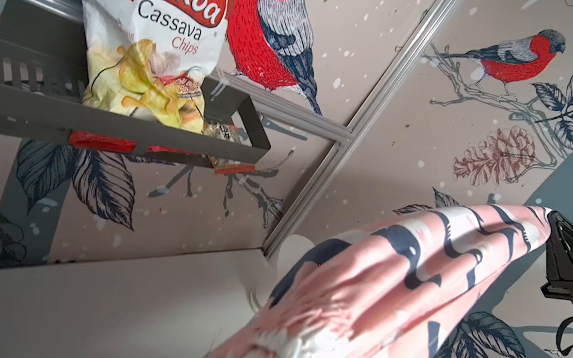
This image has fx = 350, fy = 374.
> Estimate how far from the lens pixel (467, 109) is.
73.7cm
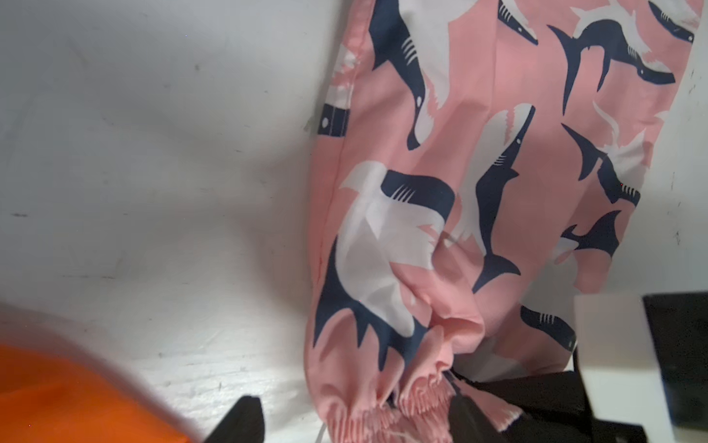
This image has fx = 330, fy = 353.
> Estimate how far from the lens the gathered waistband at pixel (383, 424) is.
14.1cm
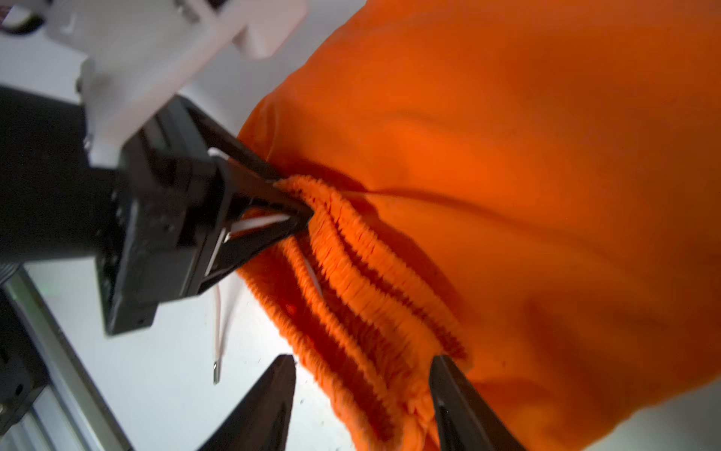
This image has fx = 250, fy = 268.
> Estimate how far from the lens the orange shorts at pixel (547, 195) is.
14.3cm
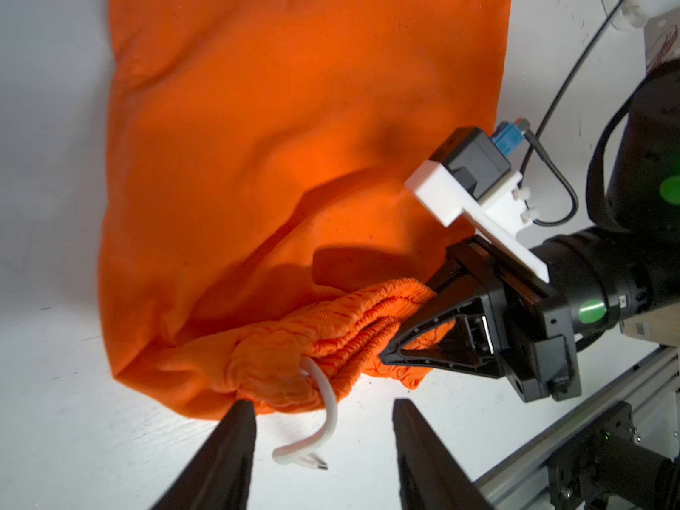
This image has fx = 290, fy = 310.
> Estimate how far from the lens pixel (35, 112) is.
13.5cm
